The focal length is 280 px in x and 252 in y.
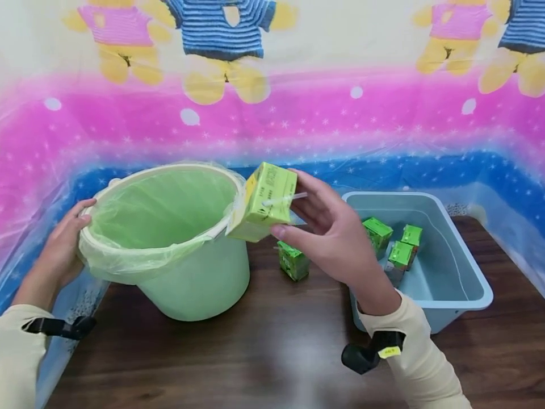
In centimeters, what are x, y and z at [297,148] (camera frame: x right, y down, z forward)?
(6.2, -14.9, 68.3)

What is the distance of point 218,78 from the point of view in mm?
570

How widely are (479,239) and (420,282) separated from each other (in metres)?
0.274

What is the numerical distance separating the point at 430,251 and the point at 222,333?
51.4cm

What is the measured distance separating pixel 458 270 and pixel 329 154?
397mm

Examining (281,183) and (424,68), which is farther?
(424,68)

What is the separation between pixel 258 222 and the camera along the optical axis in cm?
27.7

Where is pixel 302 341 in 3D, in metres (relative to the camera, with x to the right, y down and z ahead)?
(0.059, 0.299, 0.554)

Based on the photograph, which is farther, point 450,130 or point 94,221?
point 450,130

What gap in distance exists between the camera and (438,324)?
0.531 m

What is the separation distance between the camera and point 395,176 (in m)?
0.745

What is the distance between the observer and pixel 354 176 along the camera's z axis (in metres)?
0.742

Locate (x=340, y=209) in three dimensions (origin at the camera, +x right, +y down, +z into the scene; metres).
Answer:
(0.067, 0.005, 0.275)

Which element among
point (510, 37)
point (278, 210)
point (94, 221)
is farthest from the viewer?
point (510, 37)

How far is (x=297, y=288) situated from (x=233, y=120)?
1.463 ft

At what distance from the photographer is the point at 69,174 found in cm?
64.7

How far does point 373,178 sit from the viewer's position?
75.0 cm

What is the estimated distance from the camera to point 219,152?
0.674 metres

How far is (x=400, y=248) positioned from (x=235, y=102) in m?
0.490

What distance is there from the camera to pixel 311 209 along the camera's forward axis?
322 mm

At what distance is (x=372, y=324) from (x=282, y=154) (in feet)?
1.586

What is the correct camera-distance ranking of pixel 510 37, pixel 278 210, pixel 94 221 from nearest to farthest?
pixel 278 210, pixel 94 221, pixel 510 37
